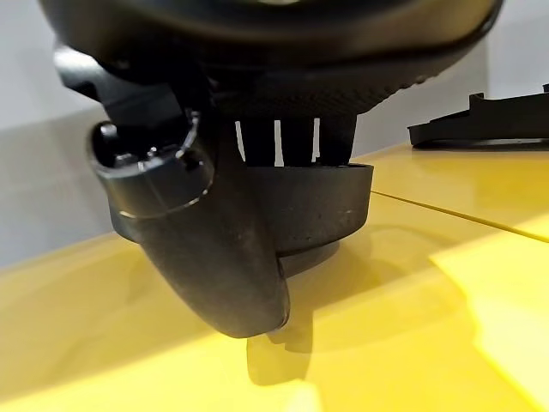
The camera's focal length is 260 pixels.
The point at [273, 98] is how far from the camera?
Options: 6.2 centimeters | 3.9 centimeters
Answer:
6.2 centimeters
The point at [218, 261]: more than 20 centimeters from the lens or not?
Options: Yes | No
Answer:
No
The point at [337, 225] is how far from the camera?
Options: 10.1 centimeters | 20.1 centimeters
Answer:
10.1 centimeters
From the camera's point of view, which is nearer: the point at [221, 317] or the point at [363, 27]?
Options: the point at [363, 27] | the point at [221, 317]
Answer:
the point at [363, 27]
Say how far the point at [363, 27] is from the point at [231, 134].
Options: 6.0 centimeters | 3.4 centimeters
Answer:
3.4 centimeters
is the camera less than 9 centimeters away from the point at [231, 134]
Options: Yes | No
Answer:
Yes
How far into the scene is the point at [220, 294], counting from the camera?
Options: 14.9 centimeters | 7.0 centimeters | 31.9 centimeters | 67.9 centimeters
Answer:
7.0 centimeters
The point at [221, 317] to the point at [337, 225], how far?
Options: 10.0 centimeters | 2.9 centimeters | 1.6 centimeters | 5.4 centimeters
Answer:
5.4 centimeters
